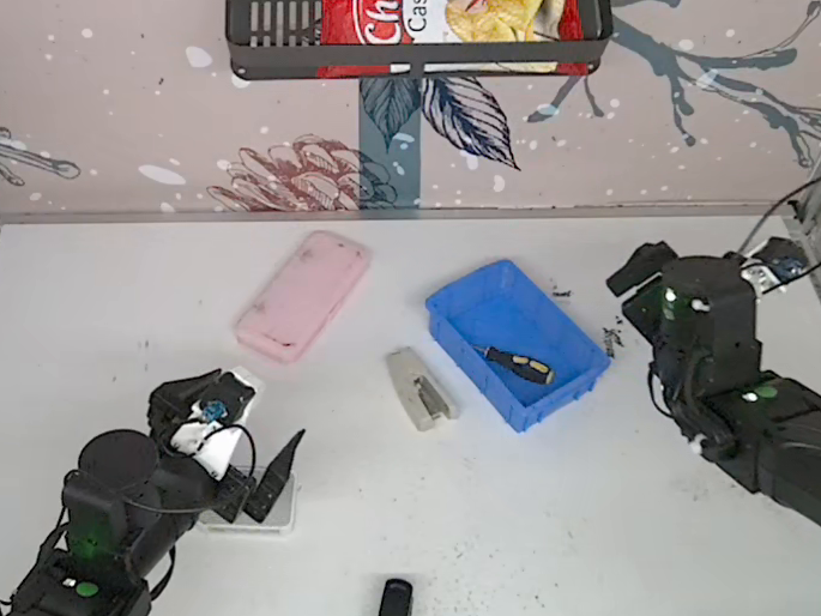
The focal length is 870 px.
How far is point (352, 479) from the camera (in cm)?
96.1
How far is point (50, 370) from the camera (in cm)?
107.7
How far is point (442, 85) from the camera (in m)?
1.127
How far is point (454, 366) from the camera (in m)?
1.060
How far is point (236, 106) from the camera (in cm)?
113.9
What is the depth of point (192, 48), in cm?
108.4
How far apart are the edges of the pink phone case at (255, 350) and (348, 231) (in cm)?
21.9
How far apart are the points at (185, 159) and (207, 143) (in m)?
0.047
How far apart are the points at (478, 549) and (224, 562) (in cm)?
26.8
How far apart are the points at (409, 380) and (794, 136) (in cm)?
63.9
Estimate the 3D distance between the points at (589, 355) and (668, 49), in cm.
40.1
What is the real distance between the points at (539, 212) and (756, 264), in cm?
53.7
